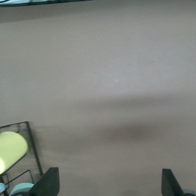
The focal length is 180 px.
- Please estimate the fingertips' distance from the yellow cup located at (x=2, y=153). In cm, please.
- 31.7 cm
